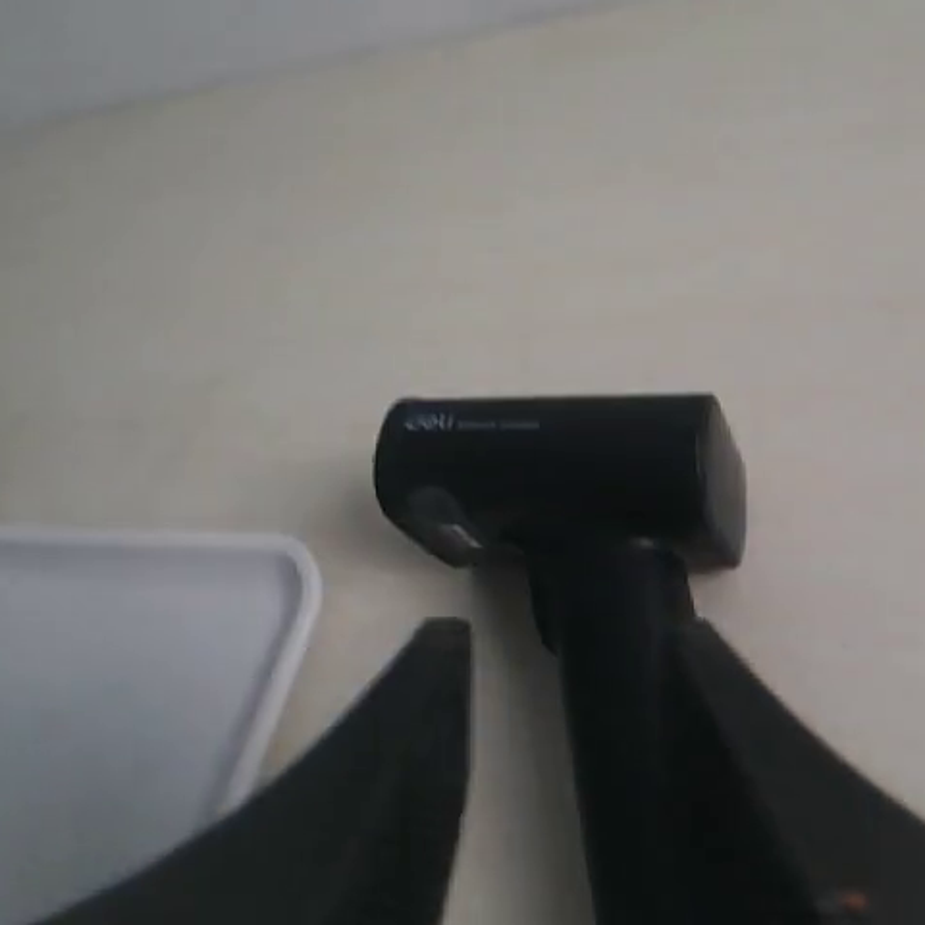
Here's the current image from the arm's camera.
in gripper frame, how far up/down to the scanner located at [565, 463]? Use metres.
The gripper should go 0.02 metres down.

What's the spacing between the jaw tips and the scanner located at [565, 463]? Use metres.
About 0.13 metres straight-line.

